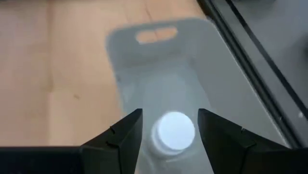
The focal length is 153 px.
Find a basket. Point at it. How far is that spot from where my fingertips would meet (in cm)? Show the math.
Where the fingertips would meet: at (167, 114), depth ≈ 10.9 cm
Basket: at (231, 97), depth ≈ 20.0 cm
Forward = object depth - fingertip depth = 20.0 - 10.9 = 9.1 cm
Right of the fingertips ≈ 9.2 cm
Down from the fingertips ≈ -0.7 cm
Straight-line distance = sqrt(forward^2 + right^2 + down^2) = sqrt(9.1^2 + 9.2^2 + (-0.7)^2) = 13.0 cm
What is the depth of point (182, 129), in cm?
14.2
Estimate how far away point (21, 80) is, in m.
0.230
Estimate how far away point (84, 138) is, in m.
0.204
